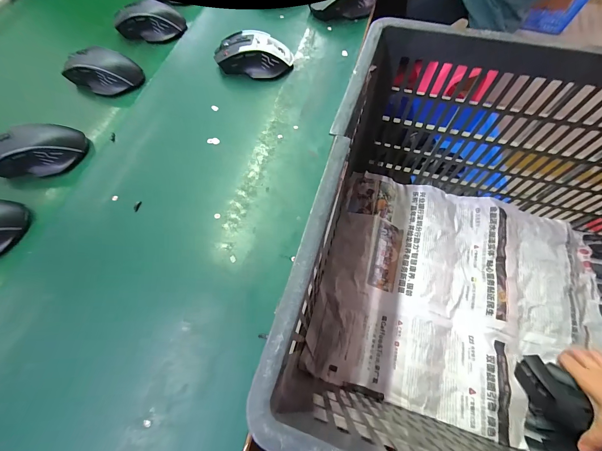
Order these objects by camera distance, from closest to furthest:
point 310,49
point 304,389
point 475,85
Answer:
1. point 304,389
2. point 475,85
3. point 310,49

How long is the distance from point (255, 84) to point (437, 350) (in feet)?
1.800

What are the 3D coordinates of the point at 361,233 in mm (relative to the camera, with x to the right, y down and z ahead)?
(126, 17, 563)

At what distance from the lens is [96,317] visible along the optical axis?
0.385m

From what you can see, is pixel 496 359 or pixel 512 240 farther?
pixel 512 240

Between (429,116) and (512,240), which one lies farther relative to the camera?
(512,240)

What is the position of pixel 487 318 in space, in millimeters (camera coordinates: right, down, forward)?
(339, 169, 489)

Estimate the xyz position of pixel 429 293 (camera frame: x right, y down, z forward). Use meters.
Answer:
(0.244, 0.128, 0.507)

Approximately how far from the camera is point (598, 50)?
12.23 inches

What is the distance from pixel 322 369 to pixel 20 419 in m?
0.383

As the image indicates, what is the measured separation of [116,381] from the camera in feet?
1.320

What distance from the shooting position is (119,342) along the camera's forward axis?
0.414m

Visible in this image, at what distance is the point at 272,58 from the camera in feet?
1.289

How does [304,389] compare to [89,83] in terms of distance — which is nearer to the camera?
[304,389]

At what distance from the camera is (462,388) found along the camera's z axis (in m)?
0.453

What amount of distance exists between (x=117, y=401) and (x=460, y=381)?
546 millimetres

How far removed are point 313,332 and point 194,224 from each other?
1.075ft

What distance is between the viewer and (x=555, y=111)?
1.238ft

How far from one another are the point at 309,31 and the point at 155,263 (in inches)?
19.07

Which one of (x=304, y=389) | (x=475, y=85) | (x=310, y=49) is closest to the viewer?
(x=304, y=389)

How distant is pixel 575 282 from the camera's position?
513mm

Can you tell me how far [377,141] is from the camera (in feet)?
1.747

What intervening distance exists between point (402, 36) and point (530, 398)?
1.896 ft
